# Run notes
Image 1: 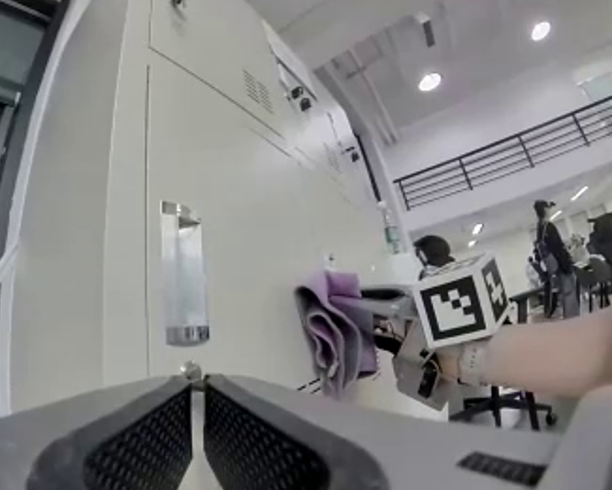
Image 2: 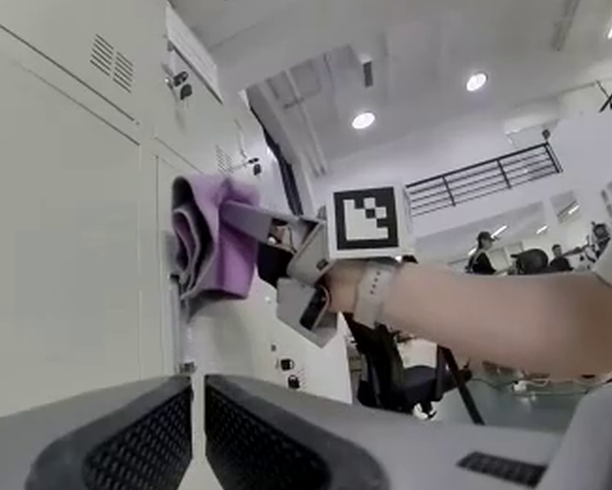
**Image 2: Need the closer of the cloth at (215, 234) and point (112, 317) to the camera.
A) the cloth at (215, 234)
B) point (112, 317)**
B) point (112, 317)

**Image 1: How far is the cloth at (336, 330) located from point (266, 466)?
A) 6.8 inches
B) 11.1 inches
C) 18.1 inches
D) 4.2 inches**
B) 11.1 inches

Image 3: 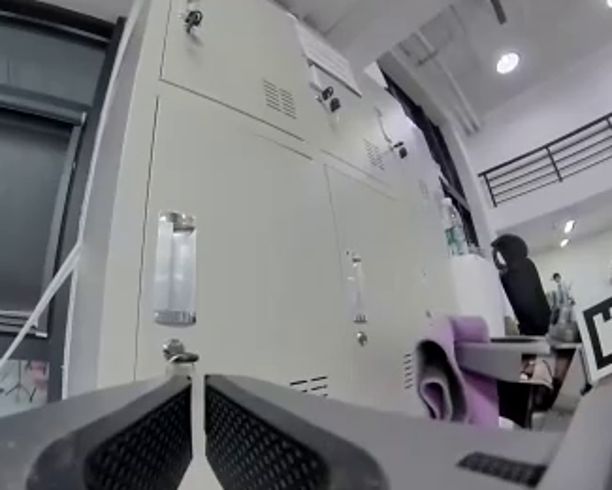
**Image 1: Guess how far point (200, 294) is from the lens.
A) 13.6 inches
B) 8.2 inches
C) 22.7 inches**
B) 8.2 inches

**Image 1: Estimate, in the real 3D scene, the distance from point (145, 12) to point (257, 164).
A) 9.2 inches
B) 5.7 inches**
A) 9.2 inches

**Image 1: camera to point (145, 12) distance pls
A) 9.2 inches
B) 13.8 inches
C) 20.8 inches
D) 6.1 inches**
A) 9.2 inches

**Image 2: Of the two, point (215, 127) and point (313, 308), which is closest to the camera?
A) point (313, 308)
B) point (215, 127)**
A) point (313, 308)

